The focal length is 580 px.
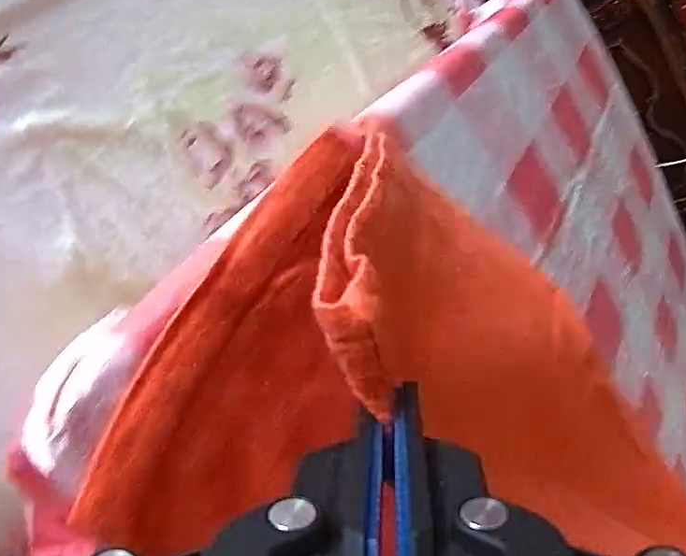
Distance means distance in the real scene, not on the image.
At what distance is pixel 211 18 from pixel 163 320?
26.4cm

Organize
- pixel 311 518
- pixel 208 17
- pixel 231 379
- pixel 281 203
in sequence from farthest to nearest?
1. pixel 208 17
2. pixel 281 203
3. pixel 231 379
4. pixel 311 518

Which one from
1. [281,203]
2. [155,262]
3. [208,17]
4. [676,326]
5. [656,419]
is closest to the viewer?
[281,203]

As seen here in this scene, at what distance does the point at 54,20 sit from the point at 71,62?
3.0 cm

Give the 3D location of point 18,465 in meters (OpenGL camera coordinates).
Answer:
(-0.116, -0.066, -0.174)

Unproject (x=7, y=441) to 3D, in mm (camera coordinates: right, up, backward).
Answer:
(-162, -78, -237)

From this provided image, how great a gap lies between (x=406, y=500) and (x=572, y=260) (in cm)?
32.1

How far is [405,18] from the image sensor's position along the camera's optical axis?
51.2 cm

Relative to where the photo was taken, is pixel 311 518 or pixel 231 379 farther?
pixel 231 379

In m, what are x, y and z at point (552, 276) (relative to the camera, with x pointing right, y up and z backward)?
(0.130, 0.001, -0.344)

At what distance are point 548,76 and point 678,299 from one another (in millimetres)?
292

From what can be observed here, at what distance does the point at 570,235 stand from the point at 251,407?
27.1 centimetres

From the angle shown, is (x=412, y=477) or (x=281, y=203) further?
(x=281, y=203)

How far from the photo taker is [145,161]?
317 millimetres

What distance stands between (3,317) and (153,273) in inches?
3.52

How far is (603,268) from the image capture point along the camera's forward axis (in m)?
0.404

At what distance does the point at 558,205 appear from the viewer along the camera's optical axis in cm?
37.1

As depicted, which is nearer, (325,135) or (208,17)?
(325,135)

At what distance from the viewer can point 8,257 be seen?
10.02 inches

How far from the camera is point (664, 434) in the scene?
1.458 feet

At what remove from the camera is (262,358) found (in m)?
0.199

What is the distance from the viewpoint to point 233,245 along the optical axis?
0.203m

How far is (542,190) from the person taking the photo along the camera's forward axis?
14.12 inches
